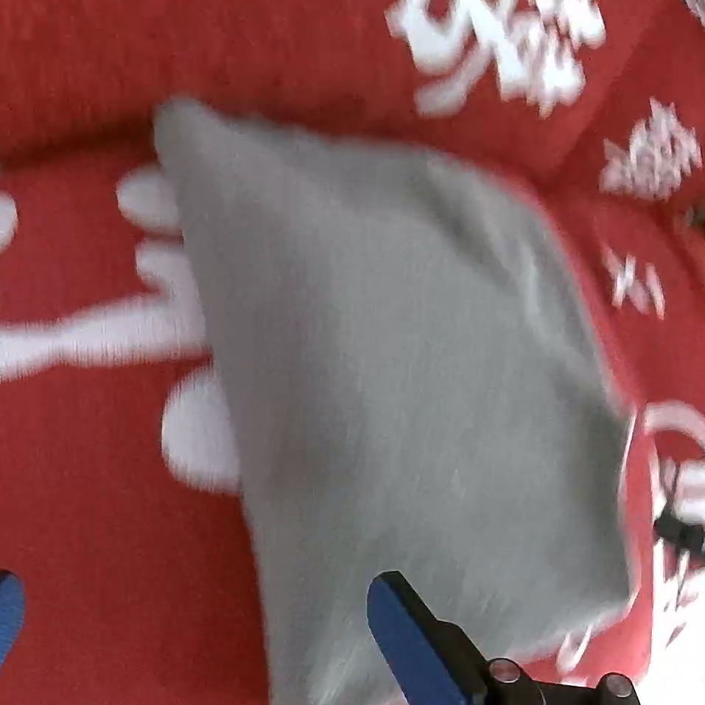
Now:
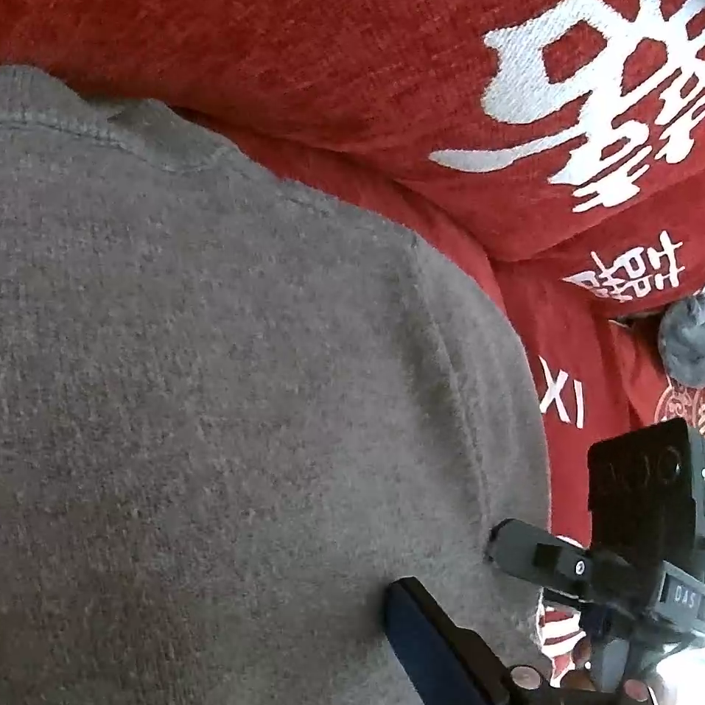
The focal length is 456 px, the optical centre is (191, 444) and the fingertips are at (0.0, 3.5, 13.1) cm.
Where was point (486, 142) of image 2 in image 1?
[438, 88]
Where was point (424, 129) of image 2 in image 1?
[399, 93]
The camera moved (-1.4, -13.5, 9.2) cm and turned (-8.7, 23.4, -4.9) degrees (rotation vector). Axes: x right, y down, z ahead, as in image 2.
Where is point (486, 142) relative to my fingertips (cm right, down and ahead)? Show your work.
In image 1: (438, 88)
Lens distortion: too large to triangulate
Depth ≈ 11.4 cm
Right of the camera ≈ 11.0 cm
Down from the camera ≈ -11.2 cm
From the fingertips = (right, down, depth) − fingertips = (11.0, -11.2, 11.4) − (0.0, 3.5, 13.1) = (11.0, -14.7, -1.7) cm
Would the fingertips close on that exact spot? no
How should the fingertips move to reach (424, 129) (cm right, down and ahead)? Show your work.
In image 1: (399, 93)
Lens distortion: too large to triangulate
Depth ≈ 11.6 cm
Right of the camera ≈ 8.2 cm
Down from the camera ≈ -11.1 cm
From the fingertips = (right, down, depth) − fingertips = (8.2, -11.1, 11.6) − (0.0, 3.5, 13.1) = (8.2, -14.6, -1.5) cm
Would the fingertips close on that exact spot? no
